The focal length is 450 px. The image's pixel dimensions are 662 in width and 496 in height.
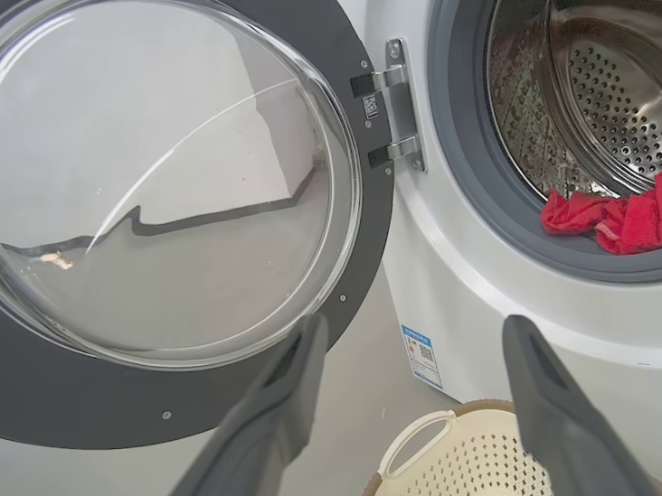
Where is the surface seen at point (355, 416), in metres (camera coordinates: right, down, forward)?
(0.038, 0.279, 0.717)

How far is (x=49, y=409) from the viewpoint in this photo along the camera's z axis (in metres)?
0.363

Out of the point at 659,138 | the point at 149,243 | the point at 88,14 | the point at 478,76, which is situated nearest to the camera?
the point at 88,14

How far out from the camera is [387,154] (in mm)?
493

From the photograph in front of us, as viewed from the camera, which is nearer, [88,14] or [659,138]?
[88,14]

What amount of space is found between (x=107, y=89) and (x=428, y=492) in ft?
1.657

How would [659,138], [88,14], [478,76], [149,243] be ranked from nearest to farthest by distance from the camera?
1. [88,14]
2. [149,243]
3. [478,76]
4. [659,138]

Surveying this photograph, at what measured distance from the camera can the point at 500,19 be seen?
458 millimetres

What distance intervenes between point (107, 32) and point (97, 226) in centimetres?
14.5

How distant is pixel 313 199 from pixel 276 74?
0.117 meters

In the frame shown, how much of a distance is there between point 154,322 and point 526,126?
0.580m

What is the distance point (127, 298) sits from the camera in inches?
15.90

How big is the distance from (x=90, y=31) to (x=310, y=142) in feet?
0.607

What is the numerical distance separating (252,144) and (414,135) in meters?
0.178

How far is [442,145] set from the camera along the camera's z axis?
1.545 feet

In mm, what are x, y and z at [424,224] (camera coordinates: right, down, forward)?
(112, -29, 534)

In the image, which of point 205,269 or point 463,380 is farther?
point 463,380

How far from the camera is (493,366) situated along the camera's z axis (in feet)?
1.740

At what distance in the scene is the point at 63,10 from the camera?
348 millimetres

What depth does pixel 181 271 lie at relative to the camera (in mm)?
426

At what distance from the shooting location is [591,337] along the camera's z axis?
0.406 m

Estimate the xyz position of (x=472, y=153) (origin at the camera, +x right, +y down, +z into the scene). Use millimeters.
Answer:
(149, -101, 465)
